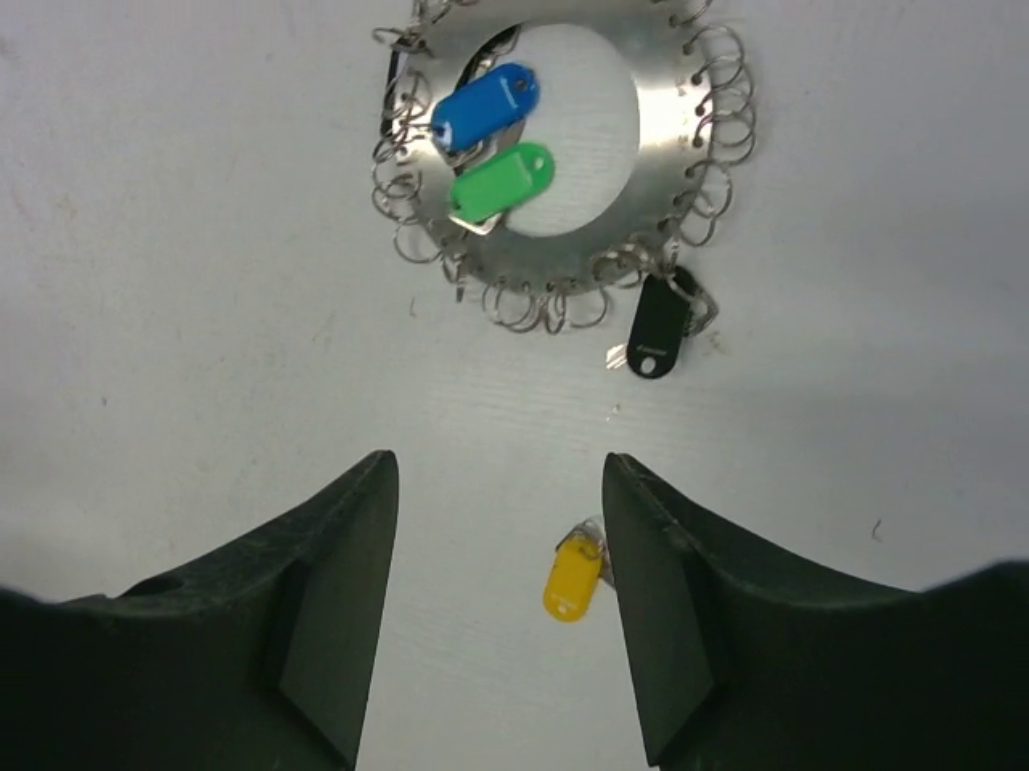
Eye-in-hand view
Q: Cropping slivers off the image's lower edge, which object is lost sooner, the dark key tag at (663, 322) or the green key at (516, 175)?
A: the dark key tag
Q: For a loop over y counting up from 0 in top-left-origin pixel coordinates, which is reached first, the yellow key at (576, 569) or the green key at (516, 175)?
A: the green key
